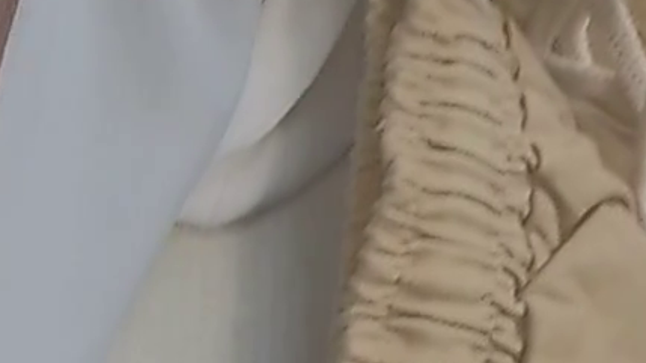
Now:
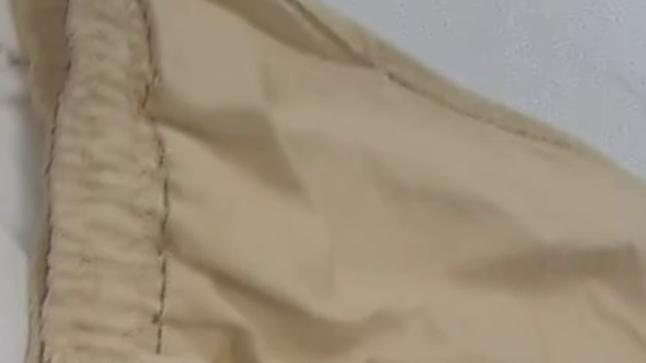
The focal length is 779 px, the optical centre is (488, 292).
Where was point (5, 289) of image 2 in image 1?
out of view
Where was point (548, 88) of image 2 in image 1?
out of view
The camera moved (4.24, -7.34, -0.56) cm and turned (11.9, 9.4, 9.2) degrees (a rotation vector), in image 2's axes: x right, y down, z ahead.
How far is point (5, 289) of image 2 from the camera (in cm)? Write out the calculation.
In image 1: out of view, so can't triangulate
Depth by eye: about 15.1 cm
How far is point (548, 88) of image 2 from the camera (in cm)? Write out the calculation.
In image 1: out of view, so can't triangulate
Depth by eye: about 52.5 cm
